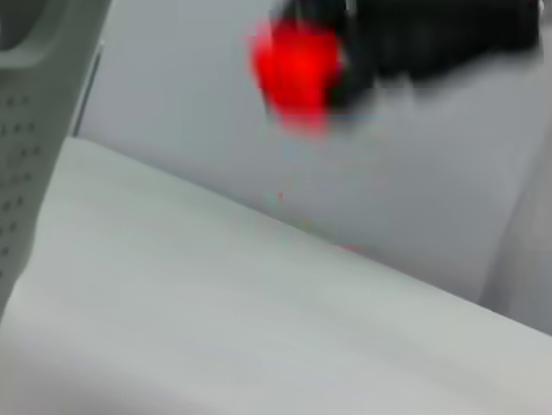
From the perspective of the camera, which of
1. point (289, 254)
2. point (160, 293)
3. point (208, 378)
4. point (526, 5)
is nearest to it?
point (526, 5)

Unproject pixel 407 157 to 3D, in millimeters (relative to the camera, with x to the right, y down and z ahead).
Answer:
(112, -43, 872)

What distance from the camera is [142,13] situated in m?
0.90

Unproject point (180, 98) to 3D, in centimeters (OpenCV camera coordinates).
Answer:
(-8.7, -10.0, 90.7)

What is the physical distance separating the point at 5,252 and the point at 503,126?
1.884 ft

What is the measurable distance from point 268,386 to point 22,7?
247 mm

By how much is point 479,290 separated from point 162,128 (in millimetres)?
313

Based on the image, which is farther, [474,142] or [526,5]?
[474,142]

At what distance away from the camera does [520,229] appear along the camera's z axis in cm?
87.9

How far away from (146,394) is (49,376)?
0.05 metres

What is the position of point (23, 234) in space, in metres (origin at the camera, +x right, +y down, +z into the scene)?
(-0.096, 0.010, 0.373)

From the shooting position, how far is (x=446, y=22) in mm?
389

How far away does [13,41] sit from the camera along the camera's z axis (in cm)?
40.5

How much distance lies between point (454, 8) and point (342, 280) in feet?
1.35

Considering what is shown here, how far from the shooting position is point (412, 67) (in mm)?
398

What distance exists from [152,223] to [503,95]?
0.32 m

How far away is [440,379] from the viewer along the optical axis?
0.65 meters

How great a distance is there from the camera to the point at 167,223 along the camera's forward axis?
0.76m

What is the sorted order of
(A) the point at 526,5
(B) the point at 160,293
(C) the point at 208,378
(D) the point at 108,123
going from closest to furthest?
(A) the point at 526,5, (C) the point at 208,378, (B) the point at 160,293, (D) the point at 108,123

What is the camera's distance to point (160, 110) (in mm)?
913

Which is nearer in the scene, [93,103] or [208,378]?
[208,378]

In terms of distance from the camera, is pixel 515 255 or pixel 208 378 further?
pixel 515 255

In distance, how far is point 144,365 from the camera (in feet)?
1.67
